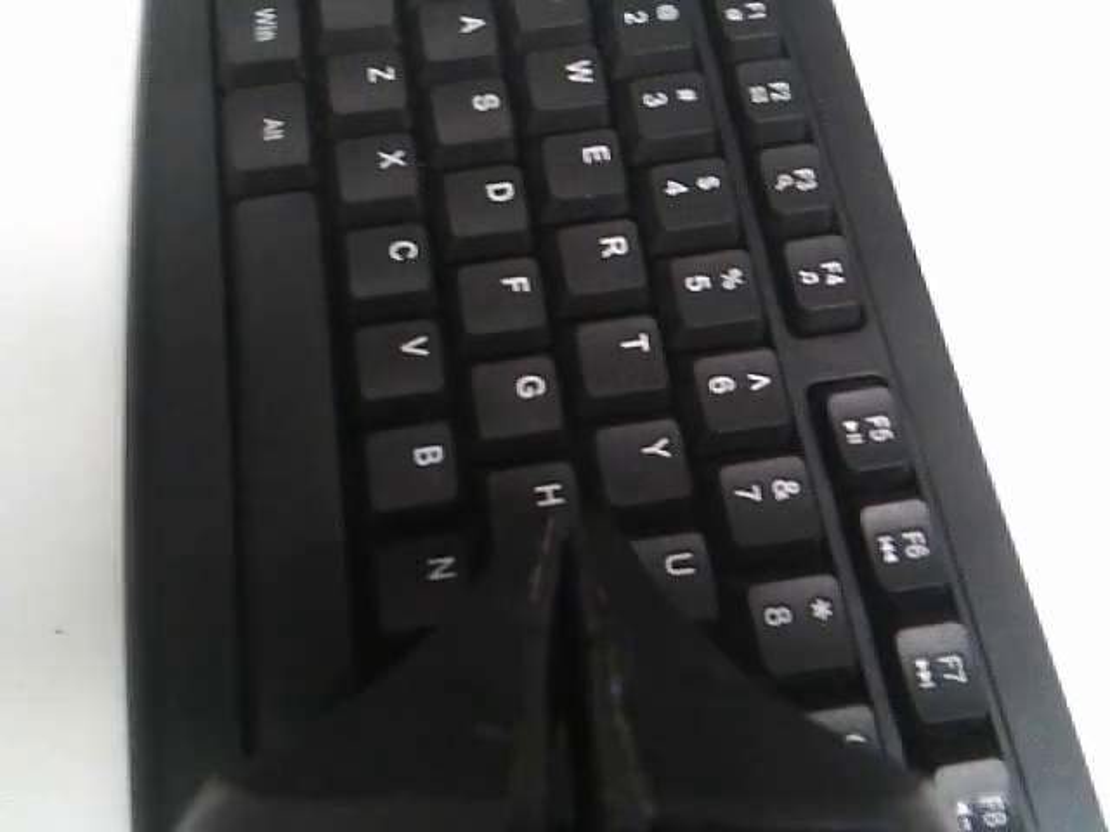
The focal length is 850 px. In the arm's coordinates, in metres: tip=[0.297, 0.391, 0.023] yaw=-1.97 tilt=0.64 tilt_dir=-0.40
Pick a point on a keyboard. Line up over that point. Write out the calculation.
Keyboard: at (488, 264)
Where the gripper would land: (561, 621)
Gap right in the picture ≈ -0.014 m
Gap up in the picture ≈ 0.060 m
Picture right, in the arm's axes = (cos(yaw), sin(yaw)) = (cos(-1.97), sin(-1.97)) = (-0.389, -0.921)
Picture up, in the arm's axes = (-sin(yaw), cos(yaw)) = (0.921, -0.389)
Move = gap right × picture right + gap up × picture up = -0.014 × (-0.389, -0.921) + 0.060 × (0.921, -0.389) = (0.061, -0.010) m
Goal = tip + move = (0.297, 0.391) + (0.061, -0.010) = (0.358, 0.381) m
Distance to move = √(0.061² + (-0.010)²) = 0.062 m
Lined up to begin with (within 0.02 m)? 0.062 ≥ 0.02, so no
